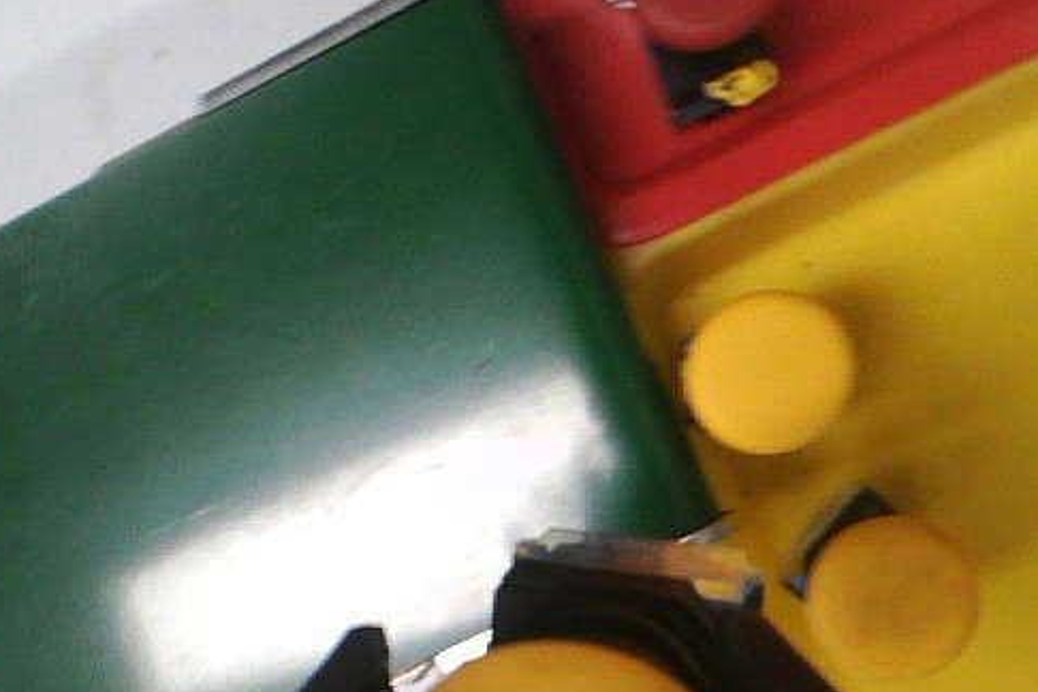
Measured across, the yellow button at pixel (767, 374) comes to 3.9 cm.
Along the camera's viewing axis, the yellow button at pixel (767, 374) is 24.3 cm out.
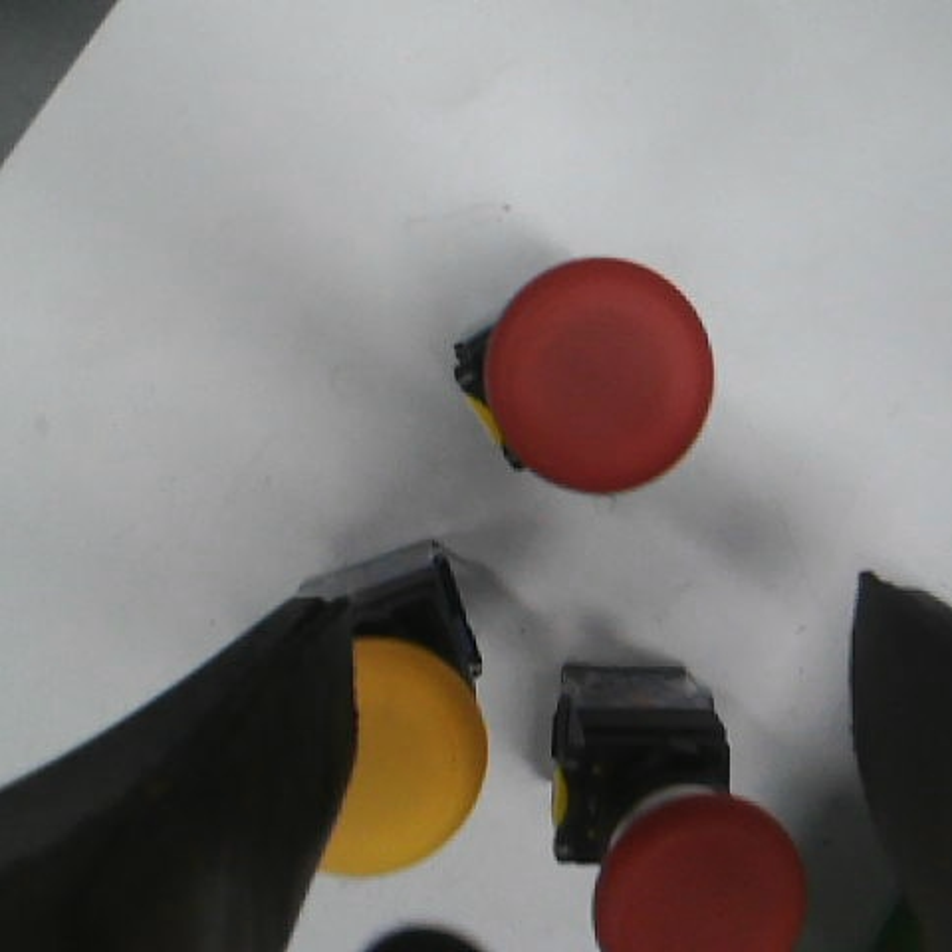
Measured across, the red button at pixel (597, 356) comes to 3.8 cm.
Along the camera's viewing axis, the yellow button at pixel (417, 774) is 16.0 cm out.
